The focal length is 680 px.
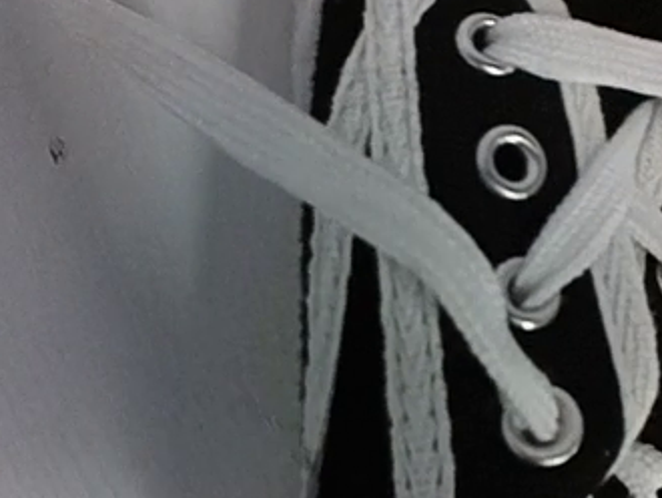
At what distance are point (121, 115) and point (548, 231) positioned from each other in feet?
0.28

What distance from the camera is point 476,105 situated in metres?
0.08

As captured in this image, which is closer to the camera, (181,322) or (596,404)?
(596,404)

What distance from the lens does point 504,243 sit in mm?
77

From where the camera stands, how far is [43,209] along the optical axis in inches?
5.02

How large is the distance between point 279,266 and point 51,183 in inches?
1.91

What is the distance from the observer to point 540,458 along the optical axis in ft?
0.23

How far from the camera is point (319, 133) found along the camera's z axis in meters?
0.08

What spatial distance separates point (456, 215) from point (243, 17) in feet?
0.24

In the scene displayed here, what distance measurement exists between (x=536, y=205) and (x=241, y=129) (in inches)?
2.56

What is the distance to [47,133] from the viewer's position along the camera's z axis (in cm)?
12.6

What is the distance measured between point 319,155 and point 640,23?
52 millimetres

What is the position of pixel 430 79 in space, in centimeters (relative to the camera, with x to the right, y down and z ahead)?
(1.2, -2.0, 7.9)

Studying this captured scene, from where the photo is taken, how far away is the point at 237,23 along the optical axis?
12.7 cm

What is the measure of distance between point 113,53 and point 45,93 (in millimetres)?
16

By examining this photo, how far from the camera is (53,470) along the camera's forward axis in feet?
0.44

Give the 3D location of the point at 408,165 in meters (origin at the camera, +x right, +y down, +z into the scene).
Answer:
(0.009, -0.010, 0.077)

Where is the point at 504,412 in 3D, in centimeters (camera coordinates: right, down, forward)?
(1.9, 1.8, 7.2)

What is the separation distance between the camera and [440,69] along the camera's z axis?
0.08m

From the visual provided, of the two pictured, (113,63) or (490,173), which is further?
(113,63)

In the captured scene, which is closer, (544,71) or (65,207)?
(544,71)
